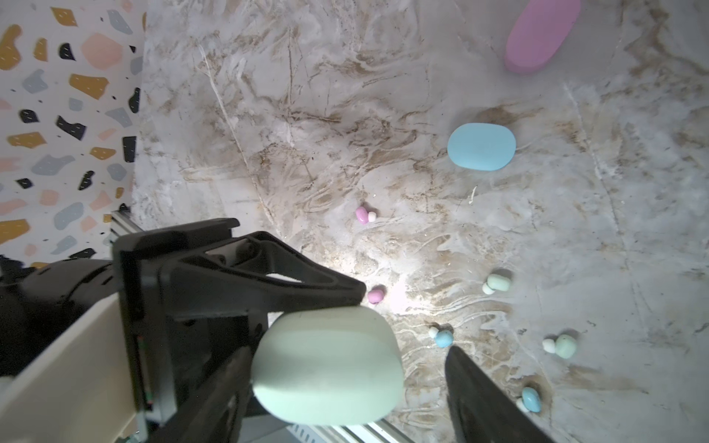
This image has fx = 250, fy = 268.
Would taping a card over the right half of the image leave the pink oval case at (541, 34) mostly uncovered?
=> No
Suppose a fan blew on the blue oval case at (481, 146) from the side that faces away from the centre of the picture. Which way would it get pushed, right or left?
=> Left
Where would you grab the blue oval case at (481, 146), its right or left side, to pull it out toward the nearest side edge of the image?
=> Right
